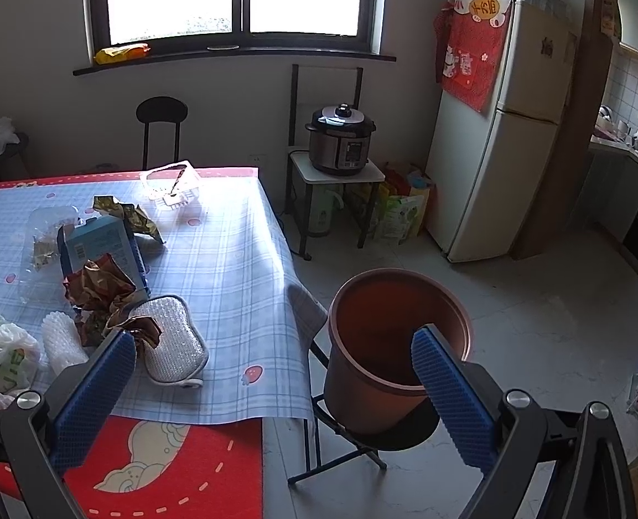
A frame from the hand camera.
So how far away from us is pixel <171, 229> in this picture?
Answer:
Approx. 63.8 centimetres.
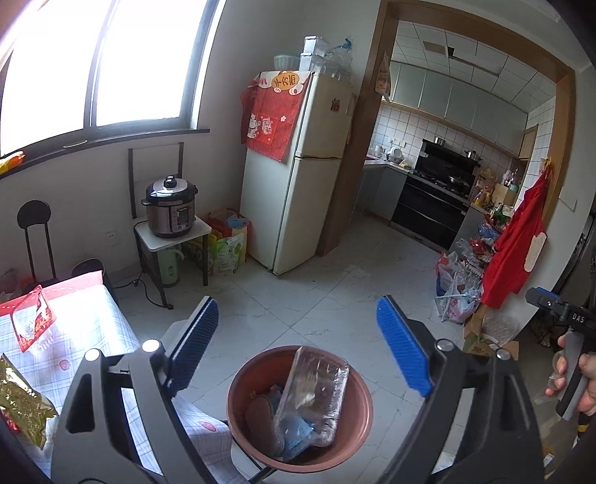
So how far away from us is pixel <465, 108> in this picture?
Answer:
Approx. 201.5 centimetres.
